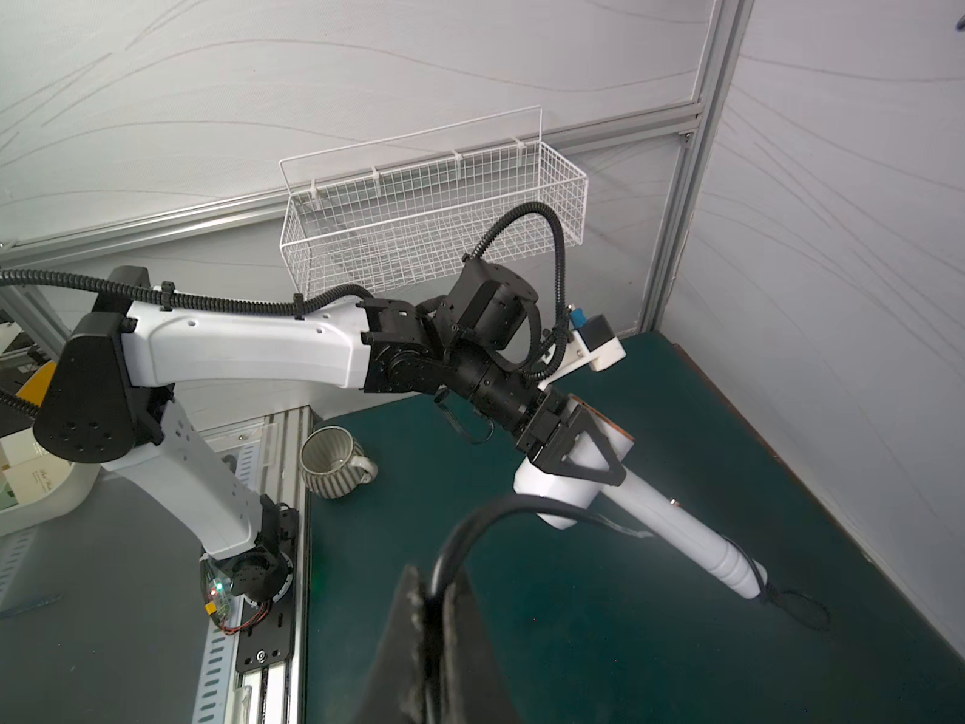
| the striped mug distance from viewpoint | 685 millimetres |
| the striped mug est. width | 103 millimetres |
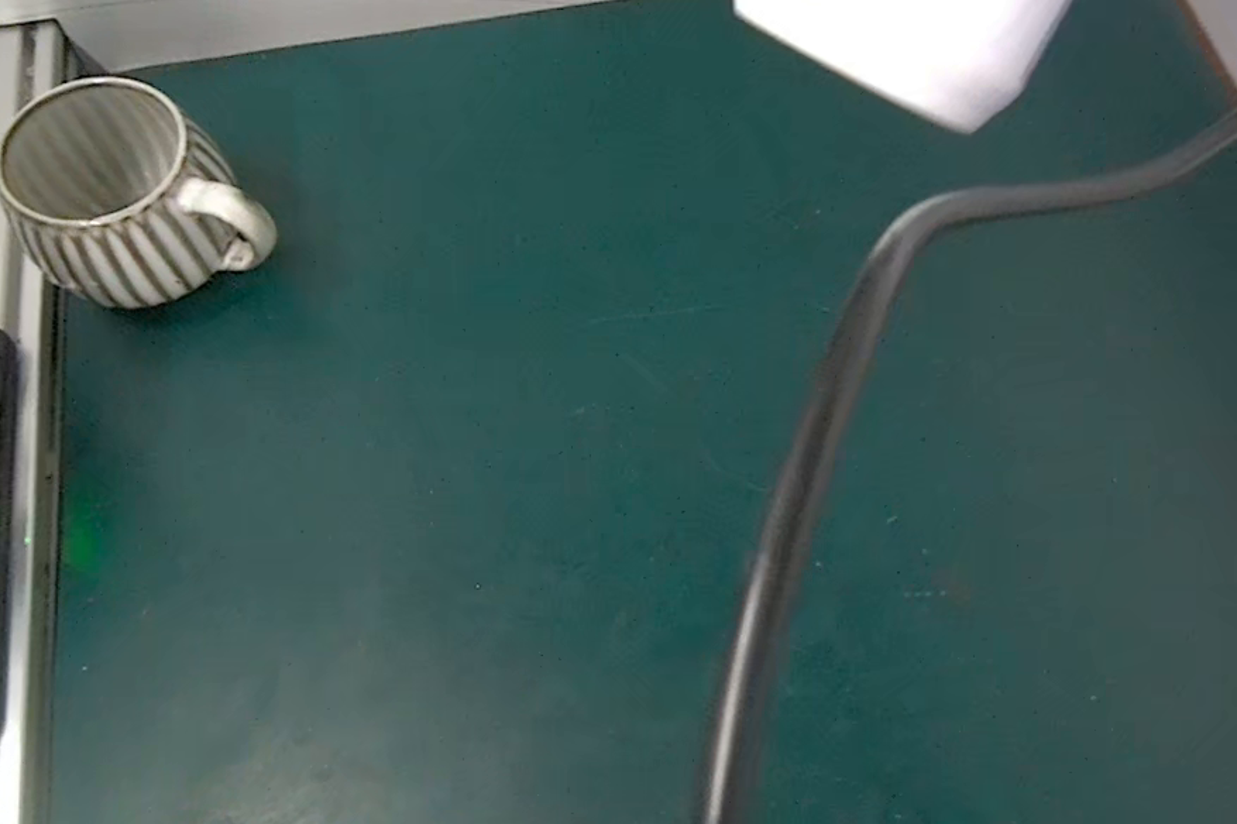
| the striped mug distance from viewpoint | 494 millimetres |
